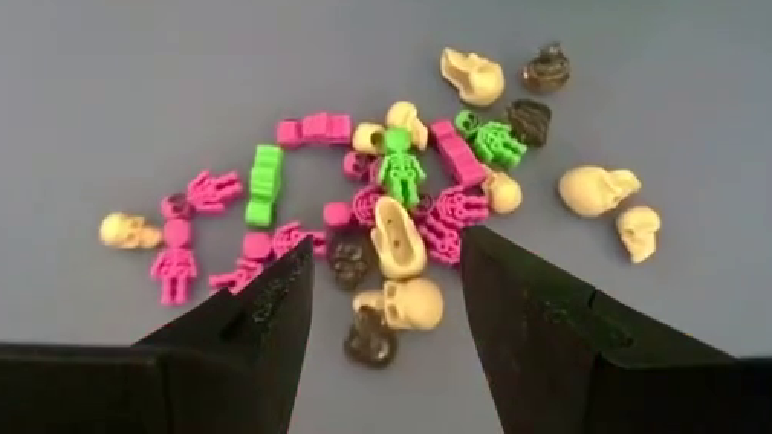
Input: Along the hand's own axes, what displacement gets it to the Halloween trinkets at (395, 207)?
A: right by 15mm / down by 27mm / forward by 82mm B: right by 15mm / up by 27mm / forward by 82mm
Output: A
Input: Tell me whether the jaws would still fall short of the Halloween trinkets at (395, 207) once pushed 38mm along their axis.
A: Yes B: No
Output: A
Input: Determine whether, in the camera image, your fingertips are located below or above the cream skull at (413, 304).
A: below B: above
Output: B
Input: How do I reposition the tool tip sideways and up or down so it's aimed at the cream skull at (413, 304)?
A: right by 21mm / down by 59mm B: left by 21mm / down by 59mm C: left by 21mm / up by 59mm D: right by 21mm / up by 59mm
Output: A
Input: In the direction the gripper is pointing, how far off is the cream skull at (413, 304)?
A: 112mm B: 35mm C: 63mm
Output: C
